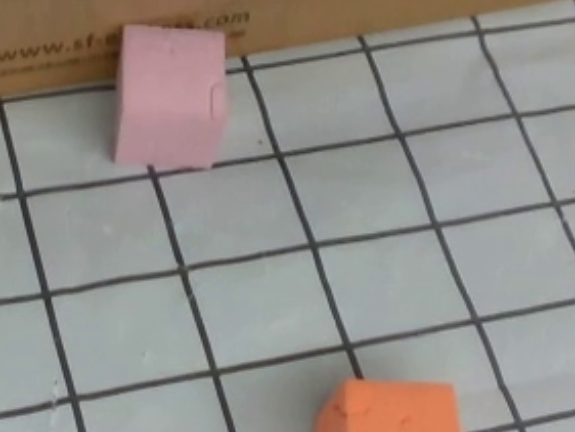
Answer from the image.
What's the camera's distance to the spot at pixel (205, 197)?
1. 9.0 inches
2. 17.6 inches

2

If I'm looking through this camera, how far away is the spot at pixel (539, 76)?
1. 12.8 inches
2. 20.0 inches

2

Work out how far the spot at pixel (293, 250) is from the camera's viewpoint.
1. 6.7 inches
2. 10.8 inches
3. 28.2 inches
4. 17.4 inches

4

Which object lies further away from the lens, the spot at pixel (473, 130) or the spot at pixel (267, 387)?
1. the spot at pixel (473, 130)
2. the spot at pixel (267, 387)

1

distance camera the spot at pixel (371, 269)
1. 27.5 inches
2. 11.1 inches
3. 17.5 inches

3

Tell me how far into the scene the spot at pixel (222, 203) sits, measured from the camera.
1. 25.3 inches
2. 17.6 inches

2

